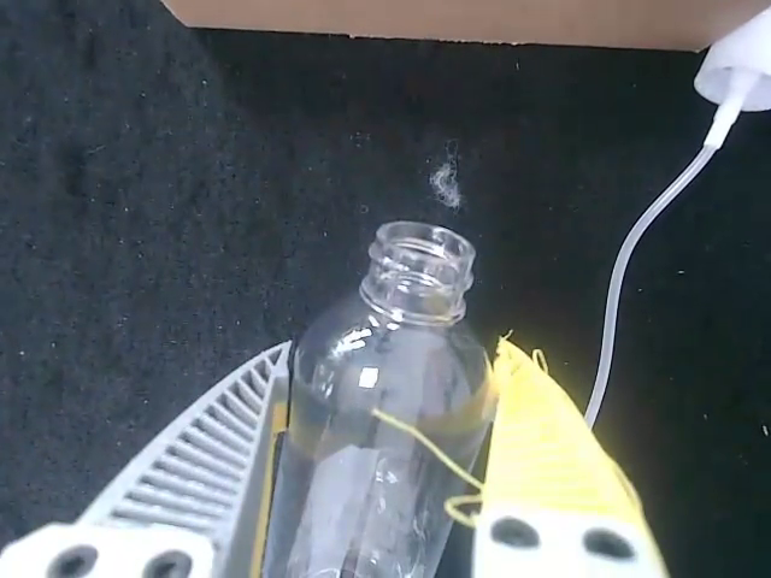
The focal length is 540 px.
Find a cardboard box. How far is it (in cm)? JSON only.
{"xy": [678, 24], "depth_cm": 15.0}
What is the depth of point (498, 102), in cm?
17.9
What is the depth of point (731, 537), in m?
0.172
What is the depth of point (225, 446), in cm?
9.6
